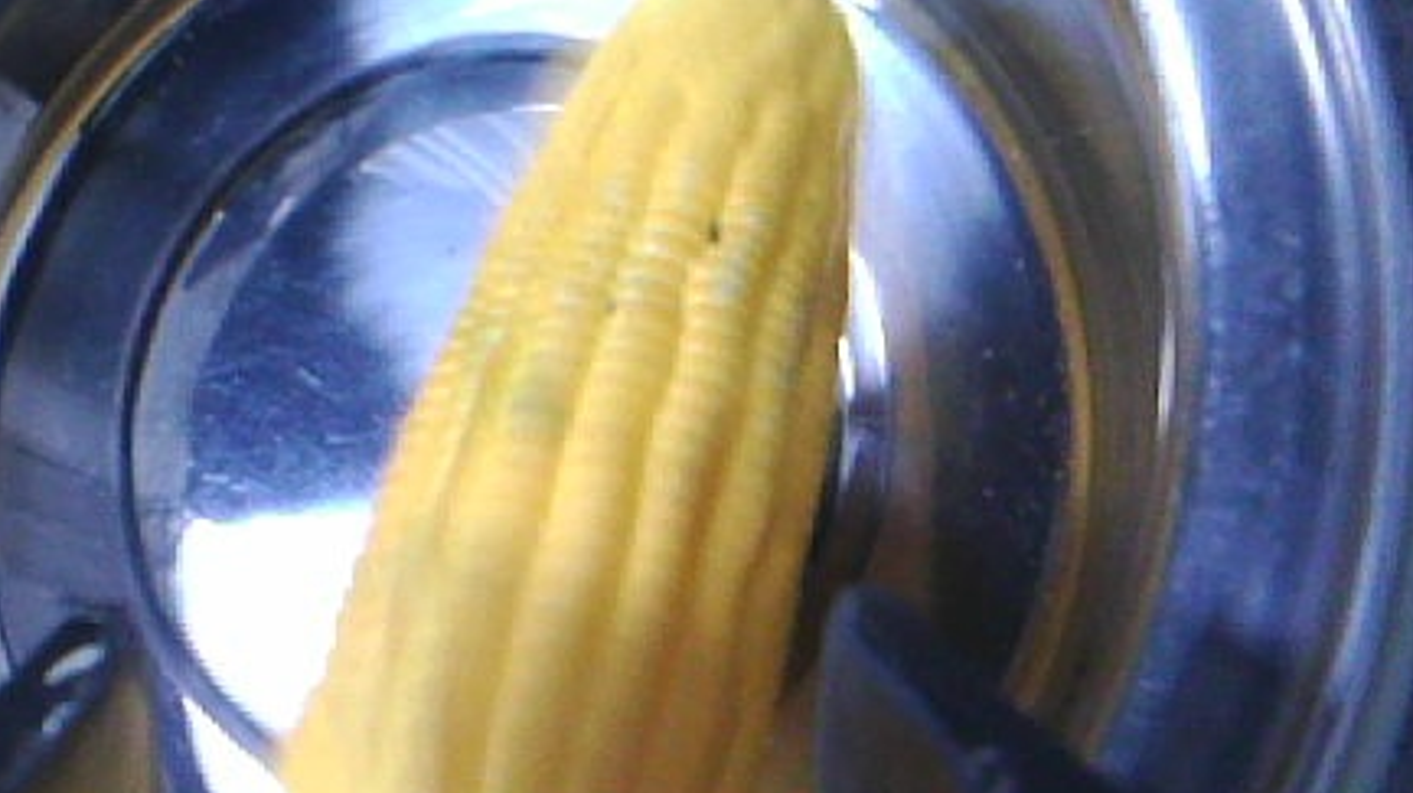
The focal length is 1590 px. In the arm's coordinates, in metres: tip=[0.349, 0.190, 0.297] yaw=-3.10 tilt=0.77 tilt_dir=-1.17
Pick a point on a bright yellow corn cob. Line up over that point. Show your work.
Bright yellow corn cob: pixel (530, 742)
Where the gripper would land: (682, 755)
Offset right in the image ≈ -0.016 m
Offset up in the image ≈ 0.002 m
Image right, in the arm's axes = (cos(yaw), sin(yaw)) = (cos(-3.10), sin(-3.10)) = (-0.999, -0.042)
Image up, in the arm's axes = (-sin(yaw), cos(yaw)) = (0.042, -0.999)
Move = offset right * image right + offset up * image up = -0.016 * (-0.999, -0.042) + 0.002 * (0.042, -0.999) = (0.016, -0.001) m
New position = tip + move = (0.349, 0.190) + (0.016, -0.001) = (0.365, 0.189) m
Length of the move = sqrt(0.016^2 + (-0.001)^2) = 0.016 m
Lined up to begin with (within 0.02 m)? 0.016 < 0.02, so yes
